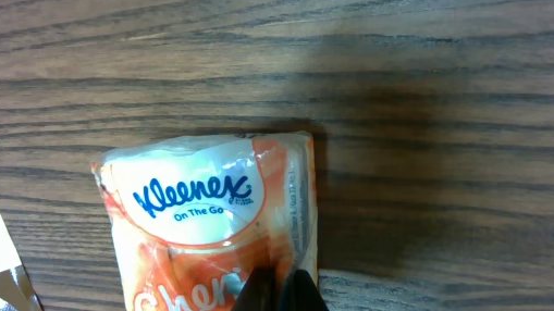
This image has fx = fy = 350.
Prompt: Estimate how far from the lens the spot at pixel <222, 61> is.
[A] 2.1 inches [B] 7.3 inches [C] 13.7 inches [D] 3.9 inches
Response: D

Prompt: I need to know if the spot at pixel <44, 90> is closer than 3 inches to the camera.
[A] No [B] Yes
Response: A

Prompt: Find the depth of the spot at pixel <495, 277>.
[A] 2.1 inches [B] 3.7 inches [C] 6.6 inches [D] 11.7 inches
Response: B

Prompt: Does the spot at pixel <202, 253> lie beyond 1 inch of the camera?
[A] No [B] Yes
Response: B

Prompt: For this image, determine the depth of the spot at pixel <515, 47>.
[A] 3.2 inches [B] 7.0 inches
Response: A

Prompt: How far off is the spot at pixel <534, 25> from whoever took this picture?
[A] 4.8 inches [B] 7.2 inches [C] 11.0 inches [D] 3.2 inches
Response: D

